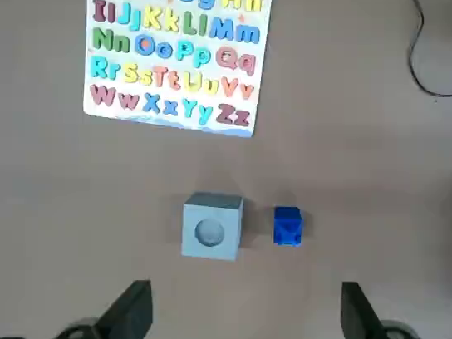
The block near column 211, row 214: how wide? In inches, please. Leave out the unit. 3.7
